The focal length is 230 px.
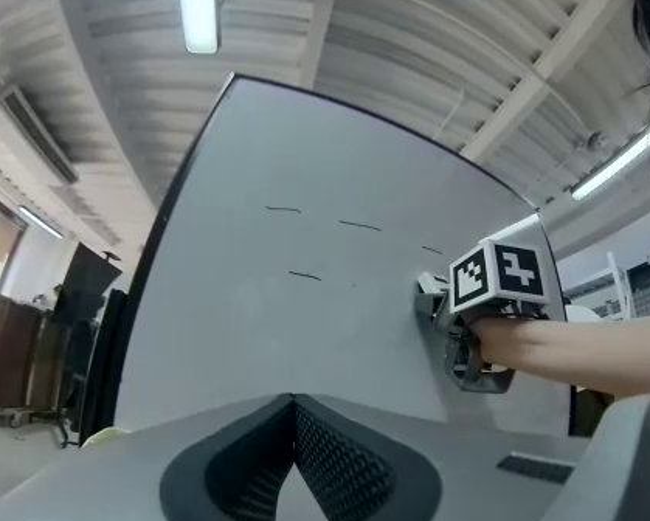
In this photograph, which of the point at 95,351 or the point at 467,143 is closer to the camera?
the point at 95,351

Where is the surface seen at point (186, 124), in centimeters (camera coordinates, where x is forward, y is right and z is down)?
(188.4, -129.5, -135.6)

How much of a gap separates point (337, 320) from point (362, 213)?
0.206 metres

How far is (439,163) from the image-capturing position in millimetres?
628

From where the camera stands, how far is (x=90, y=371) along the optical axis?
0.566 ft

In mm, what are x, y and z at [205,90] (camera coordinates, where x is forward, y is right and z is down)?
(1588, -950, -1455)

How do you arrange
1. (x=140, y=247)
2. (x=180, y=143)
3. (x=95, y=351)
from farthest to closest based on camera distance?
1. (x=140, y=247)
2. (x=180, y=143)
3. (x=95, y=351)

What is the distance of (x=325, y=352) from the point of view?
30.3cm

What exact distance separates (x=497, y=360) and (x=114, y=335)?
0.449 meters

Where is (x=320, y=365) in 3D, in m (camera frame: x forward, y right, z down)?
(0.294, -0.004, 0.140)

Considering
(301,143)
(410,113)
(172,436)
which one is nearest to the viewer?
(172,436)

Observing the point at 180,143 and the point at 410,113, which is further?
the point at 180,143

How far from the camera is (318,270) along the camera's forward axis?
1.147 ft

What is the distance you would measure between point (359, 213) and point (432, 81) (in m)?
1.887

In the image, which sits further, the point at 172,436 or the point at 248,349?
the point at 248,349

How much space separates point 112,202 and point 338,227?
4146 mm

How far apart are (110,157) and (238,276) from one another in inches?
125.81

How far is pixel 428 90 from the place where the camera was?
5.315 ft

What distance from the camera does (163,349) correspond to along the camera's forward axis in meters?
0.230

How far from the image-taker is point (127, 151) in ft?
6.176

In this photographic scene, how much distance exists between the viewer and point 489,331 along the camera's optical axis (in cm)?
23.4

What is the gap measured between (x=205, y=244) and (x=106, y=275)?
2.249 m

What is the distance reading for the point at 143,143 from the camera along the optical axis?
200.1 centimetres
